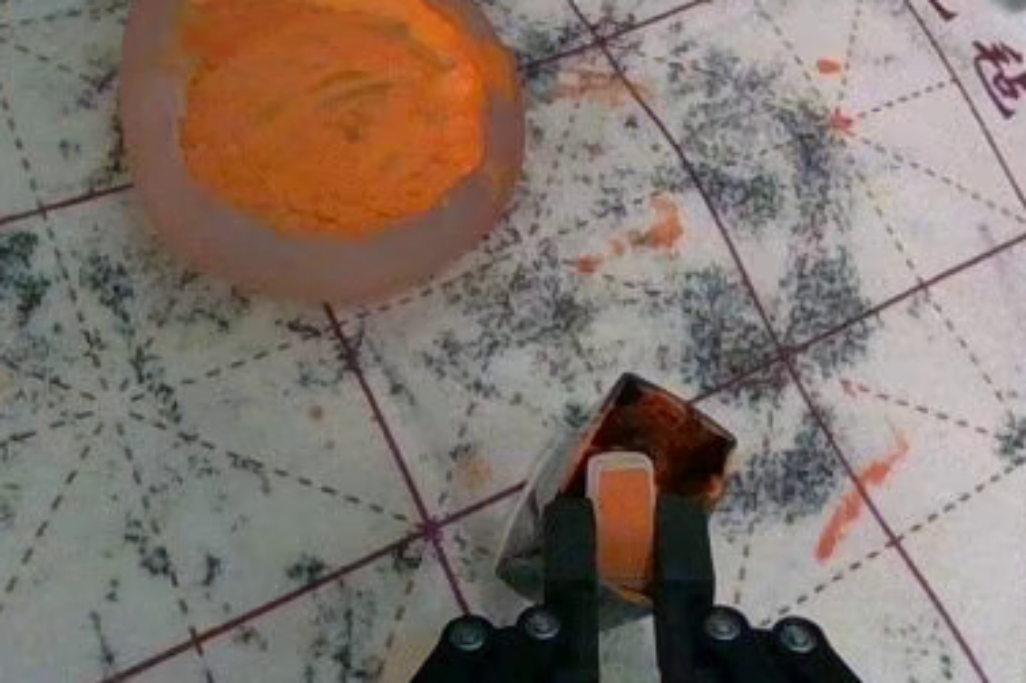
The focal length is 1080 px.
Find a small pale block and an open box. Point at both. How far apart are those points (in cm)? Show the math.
Small pale block: pixel (624, 472), depth ≈ 15.8 cm
Open box: pixel (668, 423), depth ≈ 19.1 cm
Offset in the image plane ≈ 0.9 cm
Depth offset = 19.1 − 15.8 = 3.3 cm
Straight-line distance = √(offset in the image plane² + depth offset²) = √(0.9² + 3.3²) = 3.4 cm
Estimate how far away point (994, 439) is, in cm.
27.1
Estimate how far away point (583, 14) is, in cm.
30.2
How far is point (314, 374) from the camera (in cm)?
23.5
